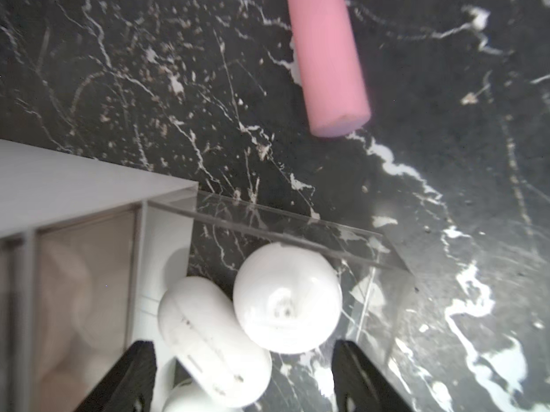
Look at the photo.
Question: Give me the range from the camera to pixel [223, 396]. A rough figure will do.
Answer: approximately 147 mm

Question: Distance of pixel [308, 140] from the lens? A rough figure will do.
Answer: approximately 147 mm

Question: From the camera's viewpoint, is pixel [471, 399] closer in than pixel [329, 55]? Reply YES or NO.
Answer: NO

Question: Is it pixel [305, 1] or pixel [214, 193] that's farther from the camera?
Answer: pixel [214, 193]

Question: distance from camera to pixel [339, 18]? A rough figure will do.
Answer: approximately 120 mm

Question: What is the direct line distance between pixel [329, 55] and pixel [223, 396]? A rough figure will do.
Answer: approximately 154 mm

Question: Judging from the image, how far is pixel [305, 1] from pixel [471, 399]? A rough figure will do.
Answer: approximately 185 mm

